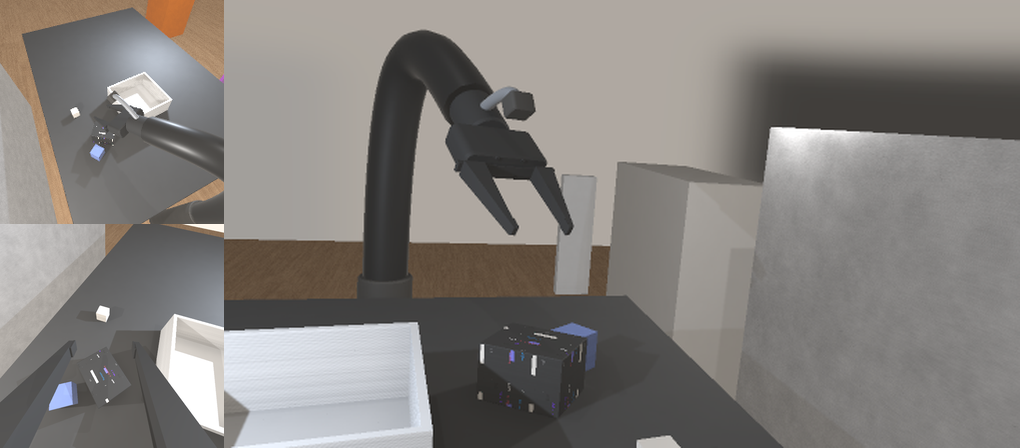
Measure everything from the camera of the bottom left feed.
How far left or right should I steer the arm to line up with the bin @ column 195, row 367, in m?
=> right 0.240 m
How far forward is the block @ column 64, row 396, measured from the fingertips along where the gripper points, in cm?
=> 3.0 cm
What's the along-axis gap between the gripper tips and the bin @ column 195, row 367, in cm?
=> 13.0 cm
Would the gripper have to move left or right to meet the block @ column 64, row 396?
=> left
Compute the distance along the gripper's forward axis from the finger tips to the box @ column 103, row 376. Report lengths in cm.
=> 5.5 cm
